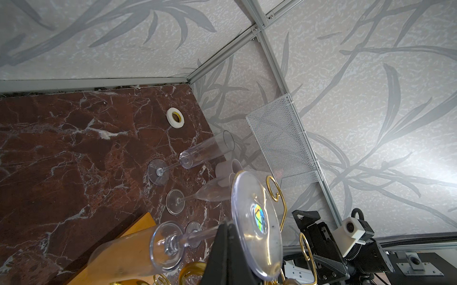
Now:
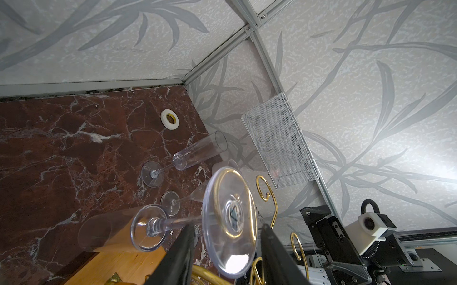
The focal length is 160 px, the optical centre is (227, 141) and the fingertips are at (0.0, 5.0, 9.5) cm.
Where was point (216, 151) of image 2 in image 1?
[221, 151]
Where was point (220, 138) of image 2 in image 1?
[227, 138]
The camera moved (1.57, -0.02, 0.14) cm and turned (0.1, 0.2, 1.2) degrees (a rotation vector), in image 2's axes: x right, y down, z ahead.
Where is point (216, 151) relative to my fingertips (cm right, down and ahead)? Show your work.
Same point in image 1: (221, 151)
Lens distortion: small
With the camera's turn undone = (221, 151) rotated by (-0.1, -0.2, -1.2) degrees = (221, 151)
Disparity in x = 221 − 216 = 5 px, too small to triangulate
Estimated depth ≈ 34.9 cm
Right of the camera ≈ -2.4 cm
Down from the camera ≈ 2.0 cm
Offset = (right, down, depth) − fingertips = (-2.4, 2.0, 34.9) − (0.0, 5.0, 9.5) = (-2.4, -3.0, 25.4) cm
Is that point where the fingertips would close? no
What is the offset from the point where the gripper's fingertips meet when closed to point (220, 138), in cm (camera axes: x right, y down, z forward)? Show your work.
Same point in image 1: (227, 138)
Lens distortion: small
With the camera's turn undone = (227, 138) rotated by (-0.1, -0.2, -1.2) degrees = (226, 138)
Disparity in x = 226 − 220 = 6 px, too small to triangulate
Estimated depth ≈ 35.6 cm
Right of the camera = (x − centre x) × depth ÷ focal length = (220 − 227) × 35.6 ÷ 160 = -1.6 cm
Down from the camera = (y − centre y) × depth ÷ focal length = (138 − 141) × 35.6 ÷ 160 = -0.7 cm
Offset = (right, down, depth) − fingertips = (-1.6, -0.7, 35.6) − (0.0, 5.0, 9.5) = (-1.6, -5.7, 26.1) cm
Is that point where the fingertips would close? no
